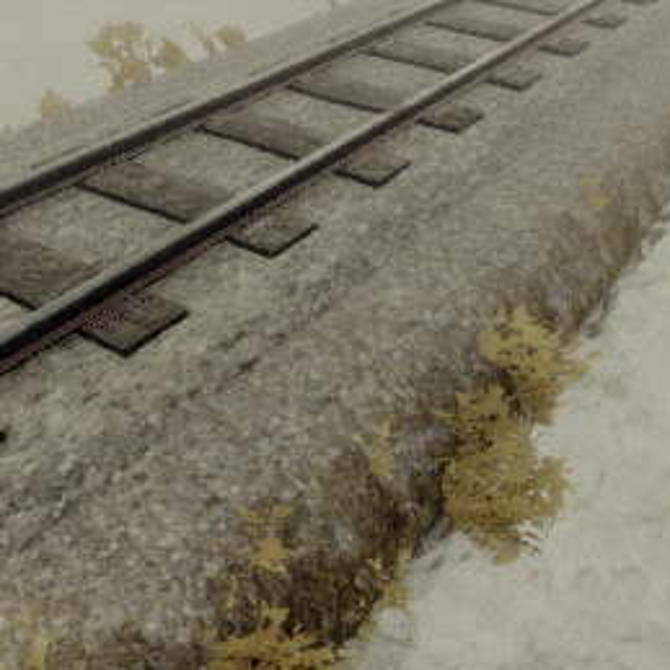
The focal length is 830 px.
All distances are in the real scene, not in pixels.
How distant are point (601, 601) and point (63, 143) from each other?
5992 mm

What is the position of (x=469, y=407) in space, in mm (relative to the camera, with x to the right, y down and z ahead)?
(889, 482, 5308)

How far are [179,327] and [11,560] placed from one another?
6.00 ft

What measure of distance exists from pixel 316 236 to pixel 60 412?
2.42 metres

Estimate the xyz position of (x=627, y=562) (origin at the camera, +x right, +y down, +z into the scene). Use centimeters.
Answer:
(189, 147, 509)

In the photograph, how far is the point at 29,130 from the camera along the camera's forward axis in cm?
834

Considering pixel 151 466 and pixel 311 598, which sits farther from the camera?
pixel 151 466

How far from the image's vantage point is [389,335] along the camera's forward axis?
18.3 ft

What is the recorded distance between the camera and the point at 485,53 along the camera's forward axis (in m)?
9.89

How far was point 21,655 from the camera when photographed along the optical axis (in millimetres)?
3661

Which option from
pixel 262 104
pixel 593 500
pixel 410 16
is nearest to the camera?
pixel 593 500

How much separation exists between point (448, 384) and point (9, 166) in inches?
171

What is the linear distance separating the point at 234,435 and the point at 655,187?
18.2 feet

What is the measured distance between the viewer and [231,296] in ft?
18.7

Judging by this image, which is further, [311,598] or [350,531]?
[350,531]

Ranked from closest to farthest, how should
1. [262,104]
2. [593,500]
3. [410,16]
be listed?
[593,500], [262,104], [410,16]

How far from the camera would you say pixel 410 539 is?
4.78 metres

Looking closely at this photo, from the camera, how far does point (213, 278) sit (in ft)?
19.3

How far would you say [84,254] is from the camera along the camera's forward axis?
616 cm

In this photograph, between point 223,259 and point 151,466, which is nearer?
point 151,466

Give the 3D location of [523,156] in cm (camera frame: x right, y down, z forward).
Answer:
(183, -168, 790)

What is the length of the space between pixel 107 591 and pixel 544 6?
10.1 metres

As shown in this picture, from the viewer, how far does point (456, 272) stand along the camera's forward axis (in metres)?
6.21
